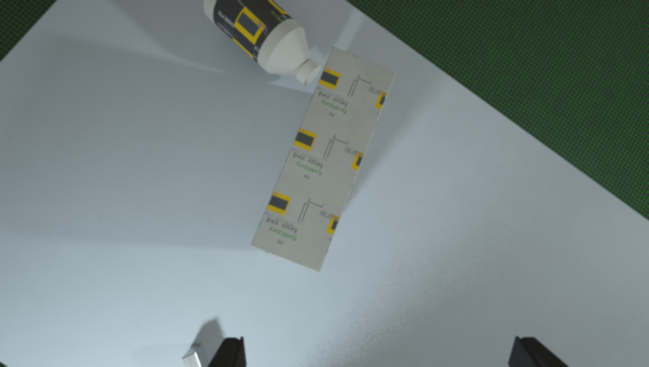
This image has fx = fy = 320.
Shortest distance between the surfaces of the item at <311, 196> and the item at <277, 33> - 1.9 cm
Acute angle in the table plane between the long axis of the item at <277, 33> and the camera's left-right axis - 43°
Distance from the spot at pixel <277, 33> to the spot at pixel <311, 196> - 20.0 cm
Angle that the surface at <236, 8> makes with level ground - 24°
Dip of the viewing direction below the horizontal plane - 83°
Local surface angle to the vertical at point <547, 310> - 90°
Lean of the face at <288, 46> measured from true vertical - 54°
